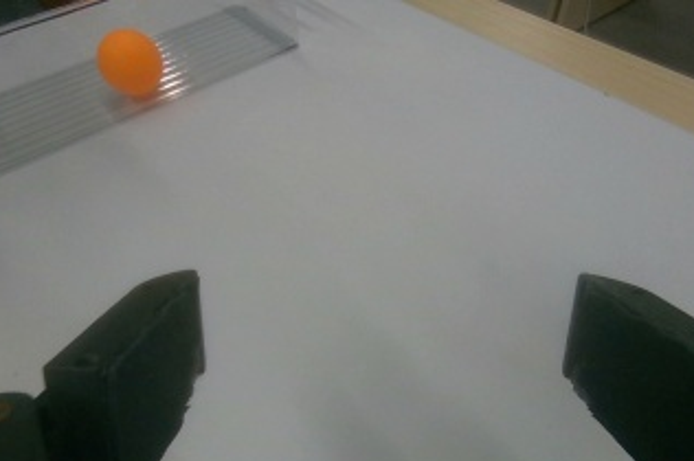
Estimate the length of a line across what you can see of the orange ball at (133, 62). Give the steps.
True size ≈ 3.9 cm
Edges: (97, 62), (161, 62)
Apparent size = 161 - 97 = 64 px
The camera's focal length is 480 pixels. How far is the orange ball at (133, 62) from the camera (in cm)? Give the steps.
Depth = focal length · true size / apparent size = 480 · 3.9 / 64 = 29.2 cm
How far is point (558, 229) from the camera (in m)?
0.241
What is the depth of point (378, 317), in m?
0.214
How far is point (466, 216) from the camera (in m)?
0.249
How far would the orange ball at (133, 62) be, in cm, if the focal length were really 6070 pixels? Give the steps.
Depth = focal length · true size / apparent size = 6070 · 3.9 / 64 = 369.9 cm
